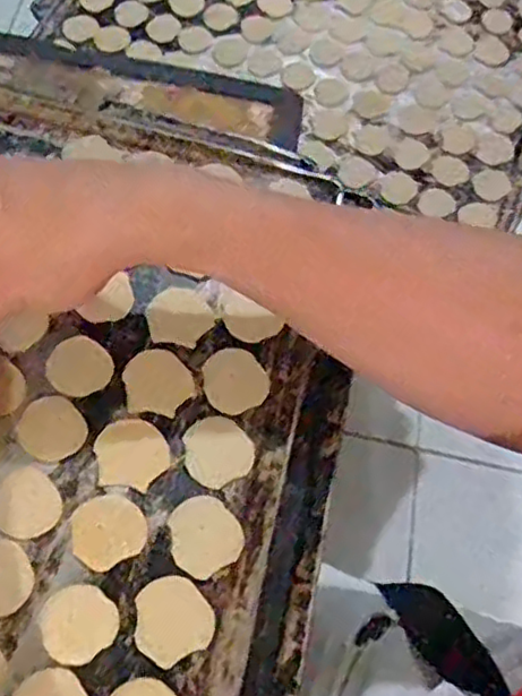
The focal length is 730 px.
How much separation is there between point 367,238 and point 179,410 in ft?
0.39

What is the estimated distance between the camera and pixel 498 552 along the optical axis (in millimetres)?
1269

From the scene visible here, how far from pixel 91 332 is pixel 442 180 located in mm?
397

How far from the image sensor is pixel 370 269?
29.7cm

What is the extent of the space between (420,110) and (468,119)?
45mm

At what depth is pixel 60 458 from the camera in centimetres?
32.9

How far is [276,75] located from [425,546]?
0.91 meters

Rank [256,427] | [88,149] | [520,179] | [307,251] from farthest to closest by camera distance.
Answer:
1. [520,179]
2. [88,149]
3. [256,427]
4. [307,251]

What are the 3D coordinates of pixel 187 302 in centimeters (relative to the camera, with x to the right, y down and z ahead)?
(-3.8, -2.3, 37.0)

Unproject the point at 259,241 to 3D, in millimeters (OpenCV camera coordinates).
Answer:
(-1, -43, 291)

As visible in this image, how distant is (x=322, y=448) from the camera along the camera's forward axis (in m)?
0.36

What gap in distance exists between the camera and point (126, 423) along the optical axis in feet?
1.11

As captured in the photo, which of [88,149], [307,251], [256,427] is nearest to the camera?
[307,251]

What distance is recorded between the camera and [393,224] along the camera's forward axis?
0.31m

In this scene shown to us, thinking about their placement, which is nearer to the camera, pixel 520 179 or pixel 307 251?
pixel 307 251

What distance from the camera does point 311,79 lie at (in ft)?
2.20

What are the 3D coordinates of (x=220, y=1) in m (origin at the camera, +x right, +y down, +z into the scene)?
(-0.039, -0.336, 0.692)

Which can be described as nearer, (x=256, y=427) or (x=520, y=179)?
(x=256, y=427)

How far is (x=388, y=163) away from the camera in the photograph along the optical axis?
2.105ft

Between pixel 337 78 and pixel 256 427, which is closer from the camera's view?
pixel 256 427

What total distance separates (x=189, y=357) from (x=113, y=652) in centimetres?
13.5

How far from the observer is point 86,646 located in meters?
0.30

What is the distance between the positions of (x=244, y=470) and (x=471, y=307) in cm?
12.3
